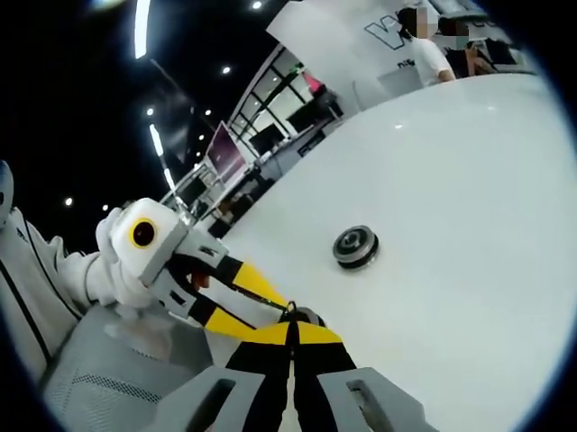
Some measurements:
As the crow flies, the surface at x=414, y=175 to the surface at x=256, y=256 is 28 cm.
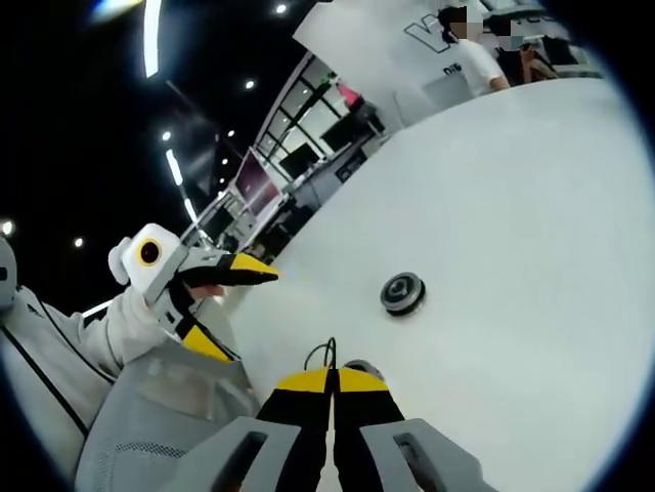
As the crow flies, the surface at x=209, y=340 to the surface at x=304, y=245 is 41 cm.
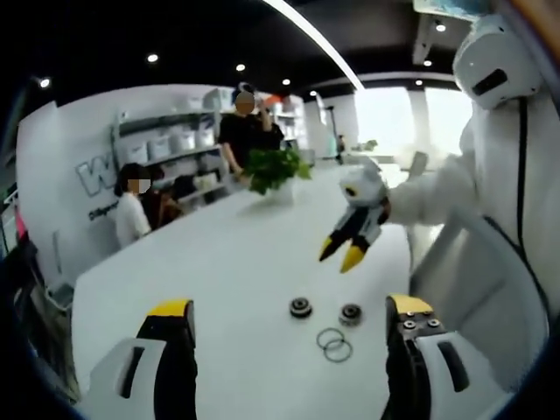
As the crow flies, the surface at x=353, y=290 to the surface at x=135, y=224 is 131 cm.
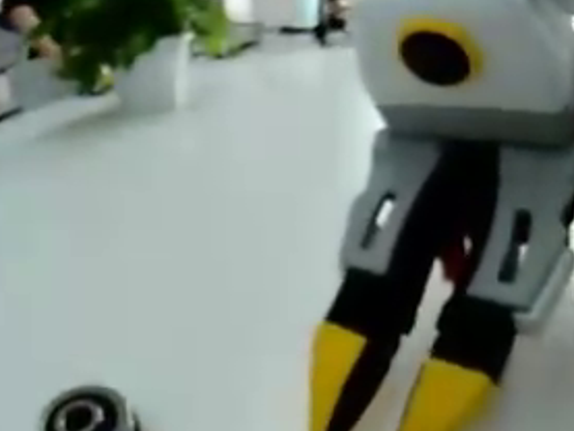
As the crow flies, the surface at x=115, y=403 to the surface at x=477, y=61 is 17 cm.
